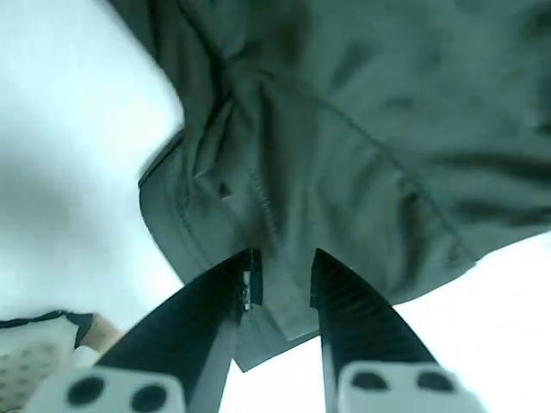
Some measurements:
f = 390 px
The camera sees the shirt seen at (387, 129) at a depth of 6.7 in.
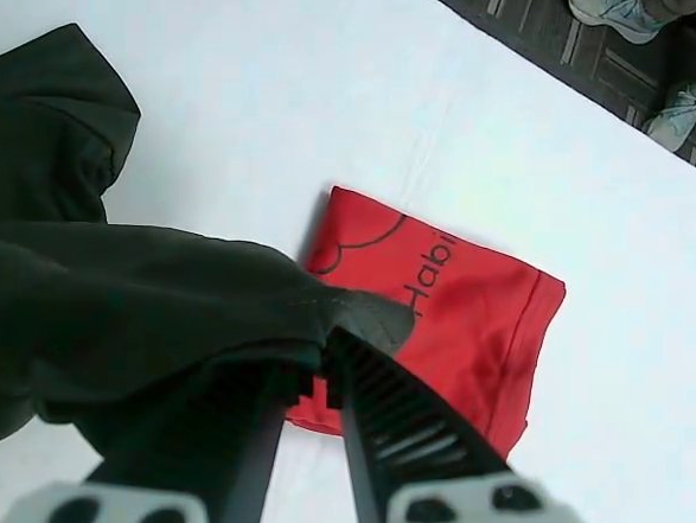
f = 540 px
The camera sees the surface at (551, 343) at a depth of 15.0 in.
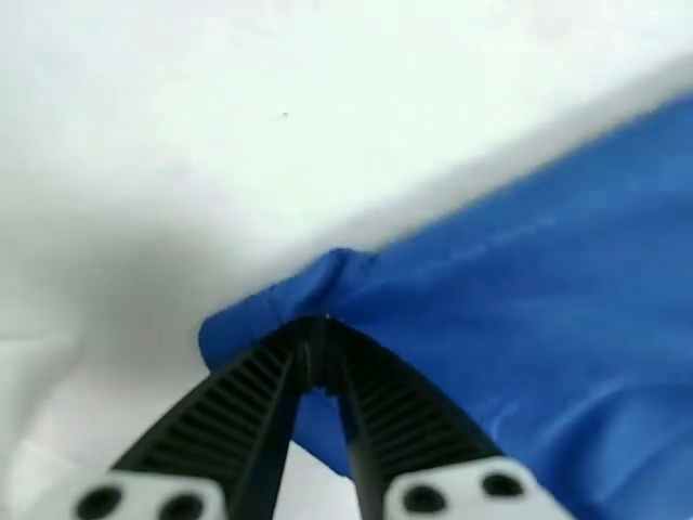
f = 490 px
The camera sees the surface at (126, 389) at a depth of 4.7 in.
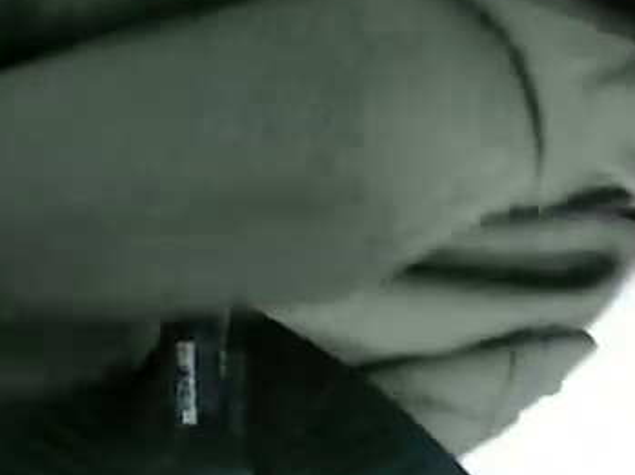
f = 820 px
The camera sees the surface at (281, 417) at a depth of 4.3 in.
